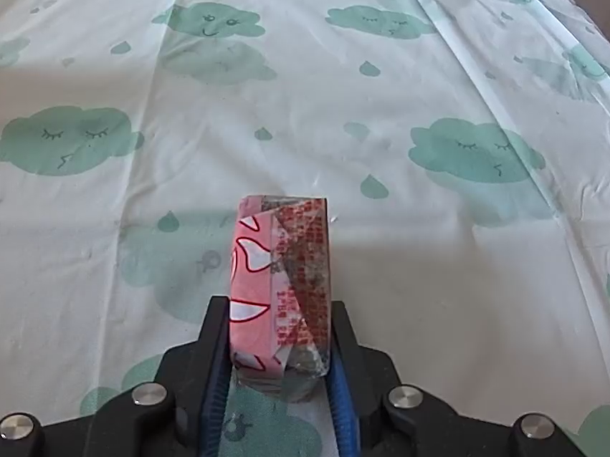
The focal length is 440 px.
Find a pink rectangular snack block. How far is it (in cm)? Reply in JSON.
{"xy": [279, 284], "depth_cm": 10.4}
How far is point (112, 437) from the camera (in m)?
0.064
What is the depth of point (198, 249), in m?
0.145
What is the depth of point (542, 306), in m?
0.137
